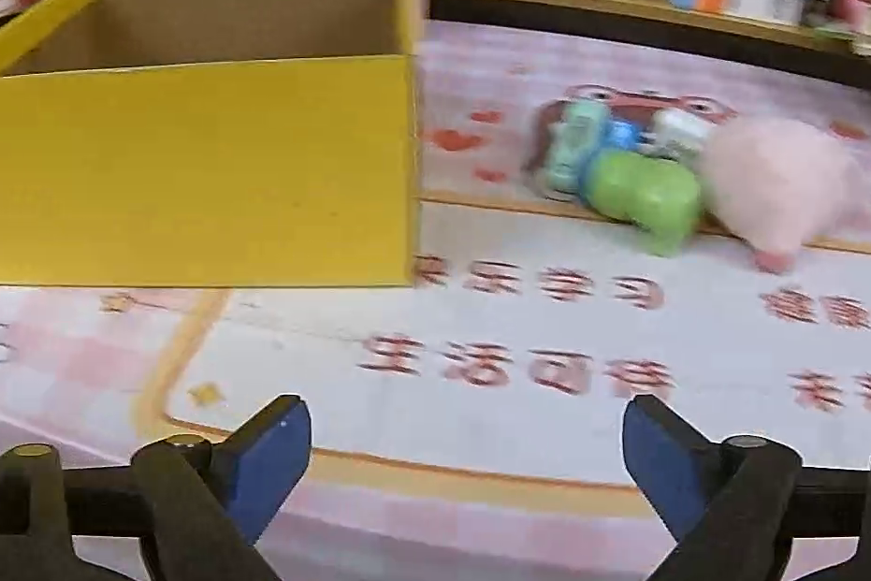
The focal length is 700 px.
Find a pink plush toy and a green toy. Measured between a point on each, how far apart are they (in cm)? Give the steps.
Pink plush toy: pixel (780, 182), depth ≈ 34.4 cm
Green toy: pixel (630, 187), depth ≈ 37.4 cm
Difference across the image ≈ 7.7 cm
Depth difference = 37.4 - 34.4 = 3.0 cm
Total distance = √(difference across the image² + depth difference²) = √(7.7² + 3.0²) = 8.3 cm
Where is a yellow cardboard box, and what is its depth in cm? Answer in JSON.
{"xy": [157, 127], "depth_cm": 27.5}
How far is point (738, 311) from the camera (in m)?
0.339
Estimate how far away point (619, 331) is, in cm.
32.2
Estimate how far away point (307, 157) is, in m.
0.292
